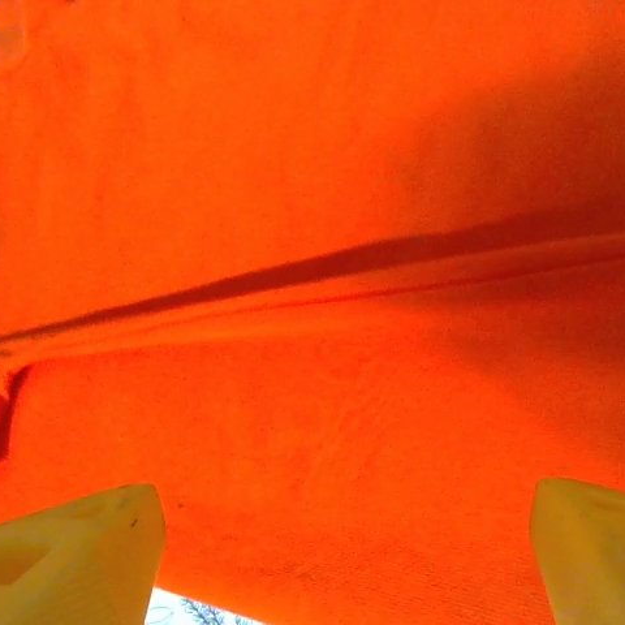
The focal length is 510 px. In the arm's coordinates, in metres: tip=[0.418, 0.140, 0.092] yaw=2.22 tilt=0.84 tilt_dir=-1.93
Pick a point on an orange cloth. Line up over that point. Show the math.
Orange cloth: pixel (341, 272)
Where the gripper would land: (470, 477)
Offset right in the picture ≈ -0.041 m
Offset up in the picture ≈ 0.072 m
Picture right, in the arm's axes = (cos(yaw), sin(yaw)) = (cos(2.22), sin(2.22)) = (-0.605, 0.797)
Picture up, in the arm's axes = (-sin(yaw), cos(yaw)) = (-0.797, -0.605)
Move = offset right * picture right + offset up * picture up = -0.041 * (-0.605, 0.797) + 0.072 * (-0.797, -0.605) = (-0.033, -0.076) m
New position = tip + move = (0.418, 0.140) + (-0.033, -0.076) = (0.385, 0.064) m
Length of the move = sqrt((-0.033)^2 + (-0.076)^2) = 0.083 m
Already lined up (within 0.02 m)? 0.083 >= 0.02, so no
